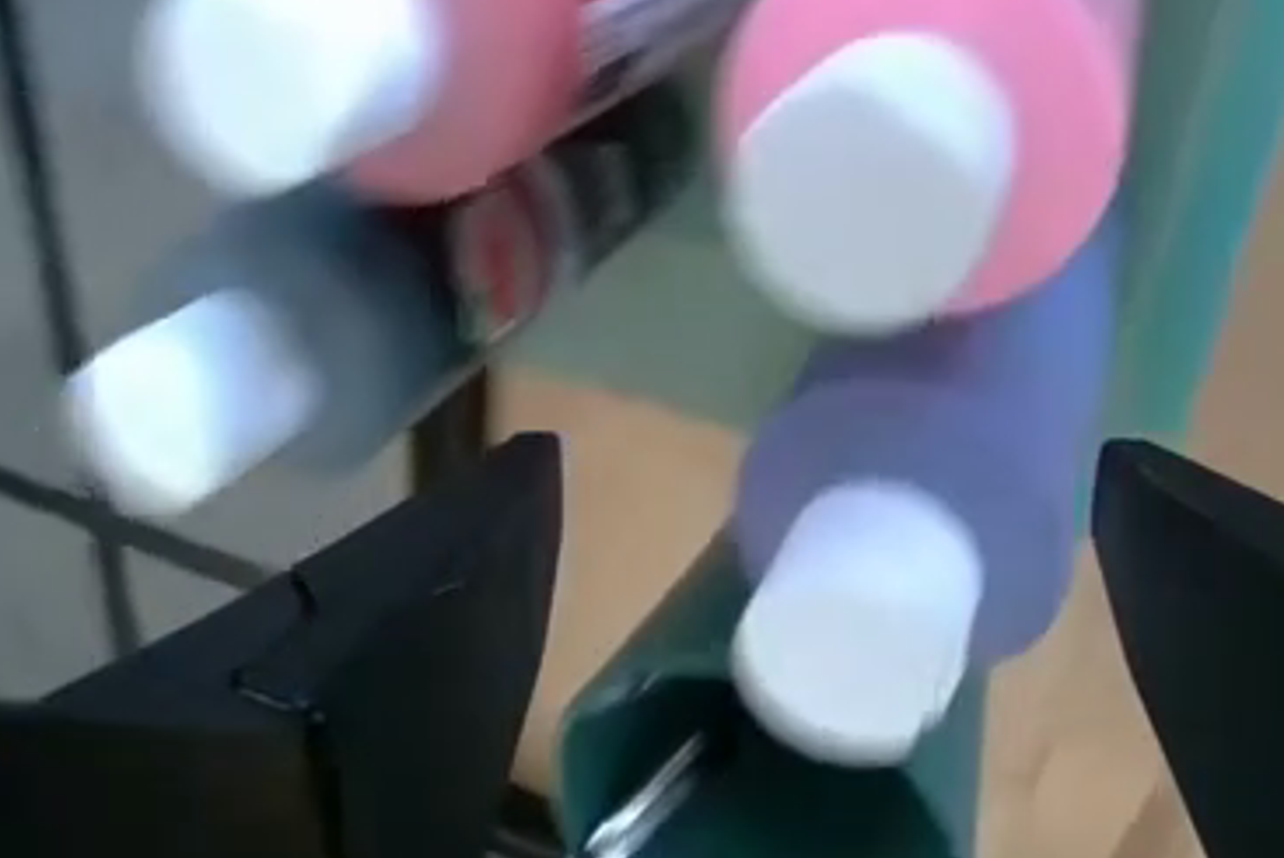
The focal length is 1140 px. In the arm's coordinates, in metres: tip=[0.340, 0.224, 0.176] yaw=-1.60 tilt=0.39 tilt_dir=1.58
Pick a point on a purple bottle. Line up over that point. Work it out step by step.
Purple bottle: at (907, 509)
Going straight down, the gripper lands at: (1057, 113)
Error right in the image ≈ 0.002 m
Error up in the image ≈ -0.020 m
Image right, in the arm's axes = (cos(yaw), sin(yaw)) = (cos(-1.60), sin(-1.60)) = (-0.029, -1.000)
Image up, in the arm's axes = (-sin(yaw), cos(yaw)) = (1.000, -0.029)
Move = error right · image right + error up · image up = 0.002 · (-0.029, -1.000) + (-0.020) · (1.000, -0.029) = (-0.020, -0.001) m
New position = tip + move = (0.340, 0.224) + (-0.020, -0.001) = (0.320, 0.223) m
Length of the move = √((-0.020)² + (-0.001)²) = 0.02002 m
Lined up already (within 0.02 m)? 0.02002 ≥ 0.02, so no
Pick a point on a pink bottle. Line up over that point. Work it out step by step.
Pink bottle: at (925, 89)
Going straight down, the gripper lands at: (1057, 113)
Error right in the image ≈ 0.003 m
Error up in the image ≈ 0.035 m
Image right, in the arm's axes = (cos(yaw), sin(yaw)) = (cos(-1.60), sin(-1.60)) = (-0.029, -1.000)
Image up, in the arm's axes = (-sin(yaw), cos(yaw)) = (1.000, -0.029)
Move = error right · image right + error up · image up = 0.003 · (-0.029, -1.000) + 0.035 · (1.000, -0.029) = (0.035, -0.004) m
New position = tip + move = (0.340, 0.224) + (0.035, -0.004) = (0.375, 0.220) m
Length of the move = √(0.035² + (-0.004)²) = 0.035 m
Lined up already (within 0.02 m)? 0.035 ≥ 0.02, so no
